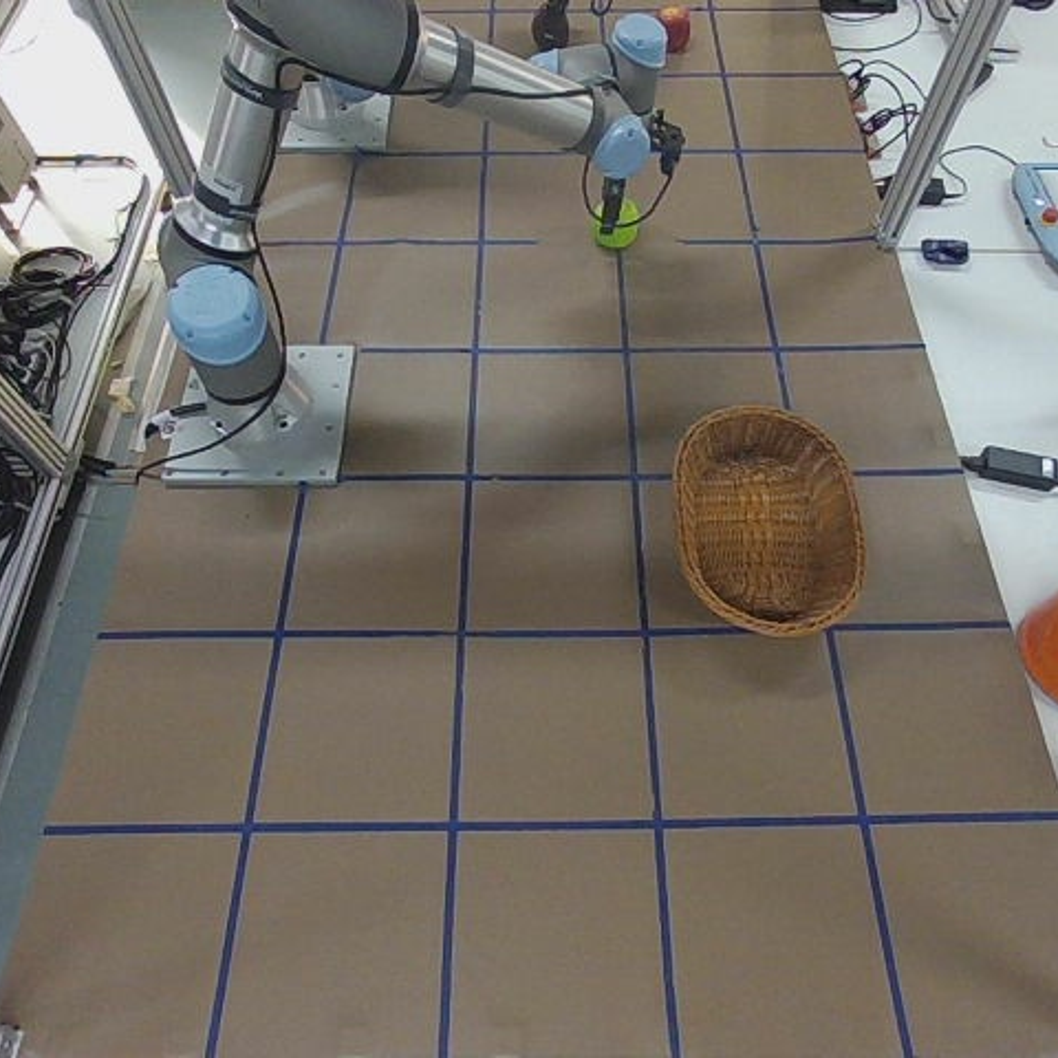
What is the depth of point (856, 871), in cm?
91.6
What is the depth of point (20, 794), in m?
1.716
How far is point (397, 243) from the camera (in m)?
1.415
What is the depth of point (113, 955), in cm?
88.1
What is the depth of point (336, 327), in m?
1.322
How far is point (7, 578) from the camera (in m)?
1.834
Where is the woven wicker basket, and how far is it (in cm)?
(770, 514), 112.7 cm
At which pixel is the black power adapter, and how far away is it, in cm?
(1034, 468), 124.6 cm
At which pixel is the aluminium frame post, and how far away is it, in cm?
(973, 47), 110.1 cm
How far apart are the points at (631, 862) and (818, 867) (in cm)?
21.1
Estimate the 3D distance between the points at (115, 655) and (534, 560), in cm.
55.8
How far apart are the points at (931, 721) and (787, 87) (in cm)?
129.2
